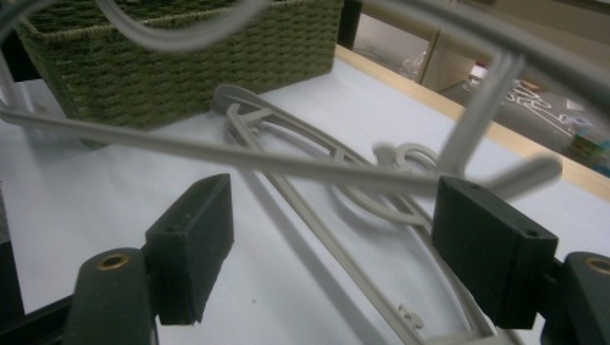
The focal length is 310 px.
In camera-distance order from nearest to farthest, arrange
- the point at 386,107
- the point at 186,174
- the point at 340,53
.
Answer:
the point at 186,174, the point at 386,107, the point at 340,53

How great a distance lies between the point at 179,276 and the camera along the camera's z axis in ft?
0.22

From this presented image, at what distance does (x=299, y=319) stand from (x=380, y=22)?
2517 mm

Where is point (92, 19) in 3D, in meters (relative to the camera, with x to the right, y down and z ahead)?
(-0.299, -0.216, 0.438)

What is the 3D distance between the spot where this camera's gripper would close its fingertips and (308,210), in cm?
16.2

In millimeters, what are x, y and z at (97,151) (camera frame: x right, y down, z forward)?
(-223, -22, 335)

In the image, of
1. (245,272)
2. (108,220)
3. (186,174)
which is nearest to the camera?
(245,272)

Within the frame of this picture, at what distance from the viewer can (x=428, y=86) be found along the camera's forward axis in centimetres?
190.8

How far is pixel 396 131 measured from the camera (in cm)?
41.4

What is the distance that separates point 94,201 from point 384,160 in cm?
29.6

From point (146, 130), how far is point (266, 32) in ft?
0.64

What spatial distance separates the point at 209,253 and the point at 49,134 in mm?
381

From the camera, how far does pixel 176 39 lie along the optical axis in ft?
1.08

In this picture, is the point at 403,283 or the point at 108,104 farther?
the point at 108,104

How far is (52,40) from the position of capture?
26.6 cm

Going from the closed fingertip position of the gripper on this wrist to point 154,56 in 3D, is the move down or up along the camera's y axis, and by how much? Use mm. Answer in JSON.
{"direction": "up", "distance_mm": 128}

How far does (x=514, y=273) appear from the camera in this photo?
0.07m

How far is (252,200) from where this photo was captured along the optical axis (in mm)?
304

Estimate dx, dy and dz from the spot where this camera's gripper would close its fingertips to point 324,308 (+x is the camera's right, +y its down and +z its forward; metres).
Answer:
(0.006, 0.095, 0.120)

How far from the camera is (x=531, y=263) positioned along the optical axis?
2.70 inches

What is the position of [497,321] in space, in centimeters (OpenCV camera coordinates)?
(4.6, 3.6, 7.4)

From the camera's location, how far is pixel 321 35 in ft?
1.54

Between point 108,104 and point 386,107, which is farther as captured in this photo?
point 386,107

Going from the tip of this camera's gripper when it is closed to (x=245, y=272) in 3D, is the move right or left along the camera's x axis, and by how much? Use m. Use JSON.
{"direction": "left", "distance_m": 0.056}

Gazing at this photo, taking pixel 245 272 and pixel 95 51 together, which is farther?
pixel 95 51

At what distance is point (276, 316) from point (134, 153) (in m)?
0.24

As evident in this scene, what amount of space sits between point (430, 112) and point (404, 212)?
22.8 centimetres
